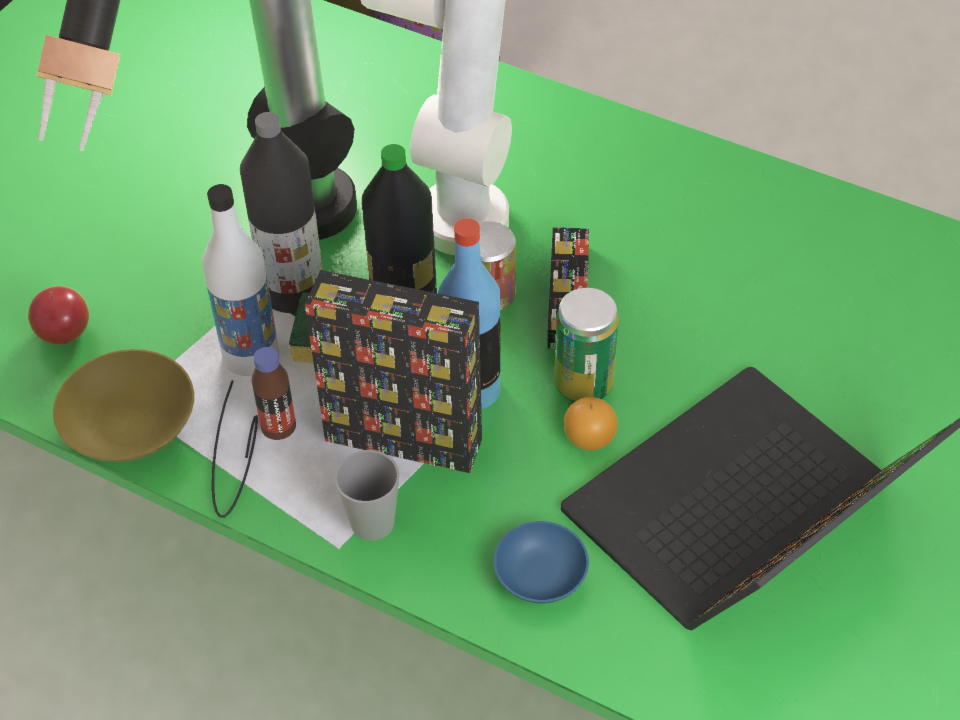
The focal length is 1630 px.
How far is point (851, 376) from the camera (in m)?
2.141
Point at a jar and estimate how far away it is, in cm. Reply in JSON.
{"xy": [585, 344], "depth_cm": 202.1}
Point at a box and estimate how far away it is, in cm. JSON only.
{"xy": [397, 369], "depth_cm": 192.4}
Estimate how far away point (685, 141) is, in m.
2.429
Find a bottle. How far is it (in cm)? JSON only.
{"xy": [399, 225], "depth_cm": 200.9}
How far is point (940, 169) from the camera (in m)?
3.516
